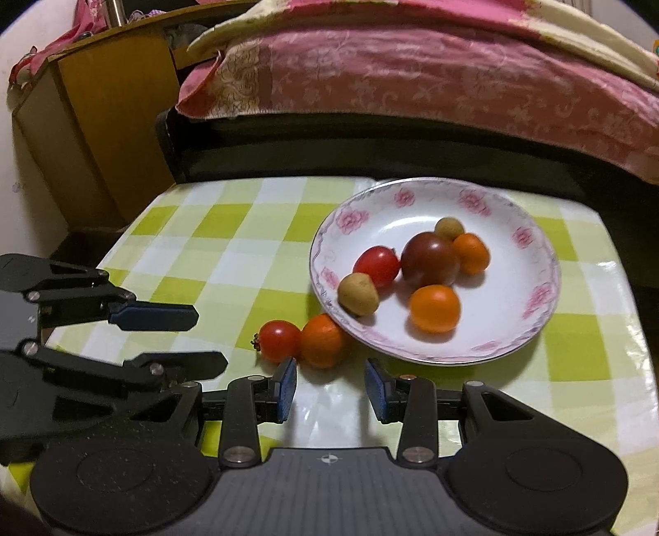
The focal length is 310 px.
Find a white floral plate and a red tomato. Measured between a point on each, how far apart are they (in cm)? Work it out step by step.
White floral plate: pixel (531, 284), depth ~ 18.6 cm
Red tomato: pixel (377, 266), depth ~ 20.9 cm
Difference across the image ~ 11.3 cm
Depth difference = 20.9 - 18.6 = 2.3 cm
Straight-line distance = sqrt(difference across the image**2 + depth difference**2) = sqrt(11.3**2 + 2.3**2) = 11.5 cm
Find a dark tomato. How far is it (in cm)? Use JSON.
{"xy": [431, 259], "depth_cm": 19.1}
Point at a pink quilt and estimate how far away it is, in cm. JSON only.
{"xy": [433, 78], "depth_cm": 23.3}
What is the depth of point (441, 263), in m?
0.19
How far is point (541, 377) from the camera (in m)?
0.16
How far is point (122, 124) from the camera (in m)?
0.55
